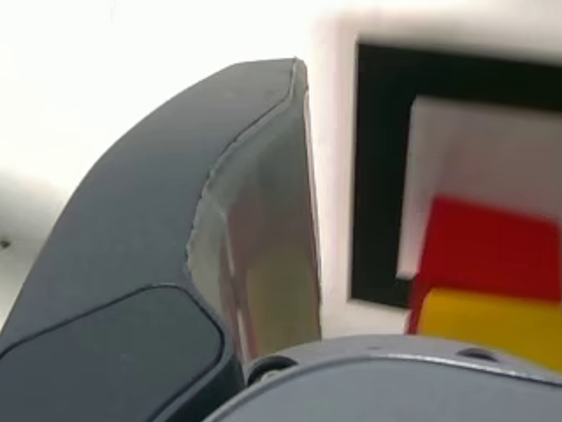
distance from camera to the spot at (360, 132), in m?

0.215 meters

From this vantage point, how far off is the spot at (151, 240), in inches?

3.2 inches

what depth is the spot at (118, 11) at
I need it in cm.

21.7 centimeters

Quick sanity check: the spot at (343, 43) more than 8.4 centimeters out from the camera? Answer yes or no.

yes

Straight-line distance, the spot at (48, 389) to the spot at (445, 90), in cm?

15.6 centimeters

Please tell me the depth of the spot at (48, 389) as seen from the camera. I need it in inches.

2.7 inches

